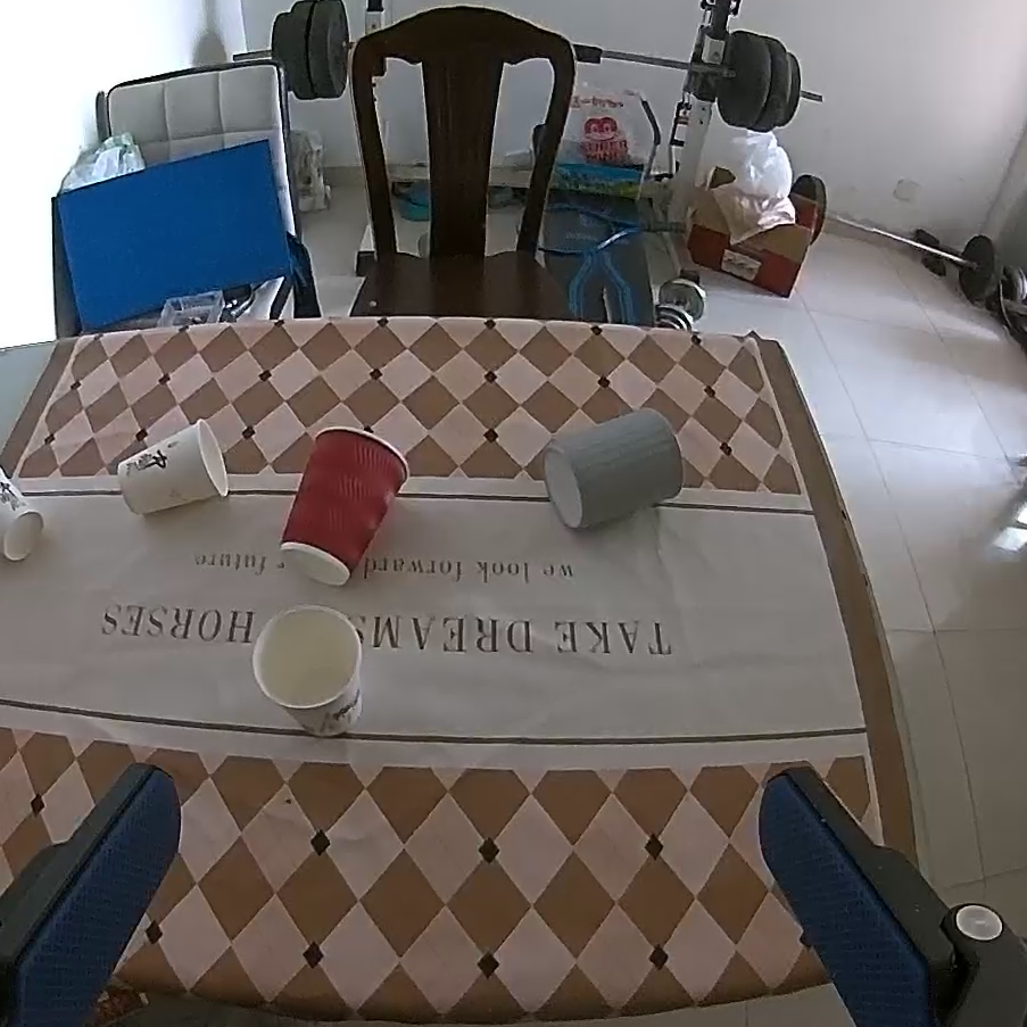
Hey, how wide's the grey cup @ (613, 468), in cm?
about 8.3 cm
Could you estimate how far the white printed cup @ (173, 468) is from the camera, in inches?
about 22.8 in
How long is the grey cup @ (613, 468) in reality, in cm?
about 12.2 cm
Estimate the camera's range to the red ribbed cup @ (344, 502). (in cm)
about 55.1 cm
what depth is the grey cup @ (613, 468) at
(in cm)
about 56.8 cm
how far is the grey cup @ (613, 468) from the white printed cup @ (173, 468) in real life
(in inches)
about 15.0 in
